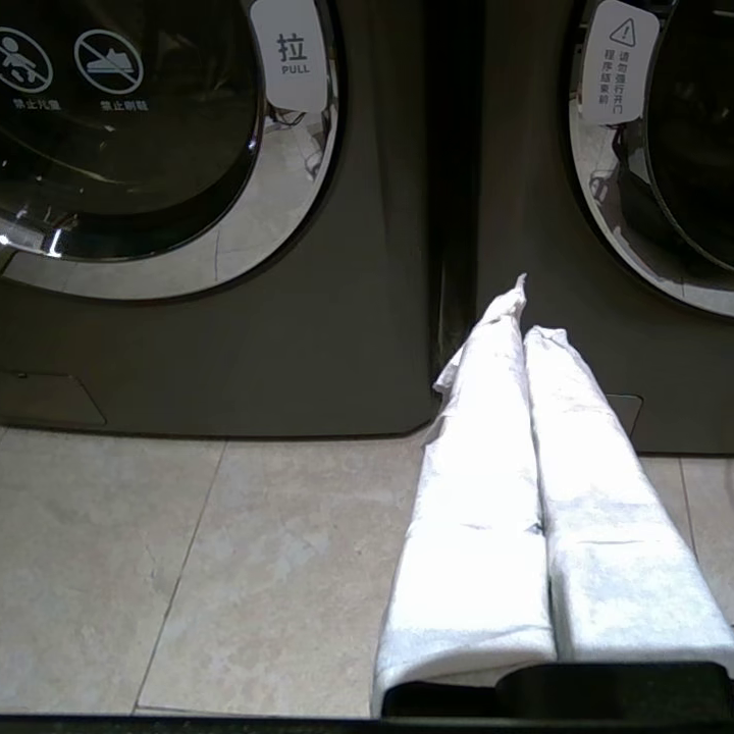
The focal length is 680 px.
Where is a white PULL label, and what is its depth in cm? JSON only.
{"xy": [620, 44], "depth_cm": 54.2}
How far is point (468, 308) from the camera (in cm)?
83.4
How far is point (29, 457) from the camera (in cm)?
98.2
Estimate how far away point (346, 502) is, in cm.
94.5
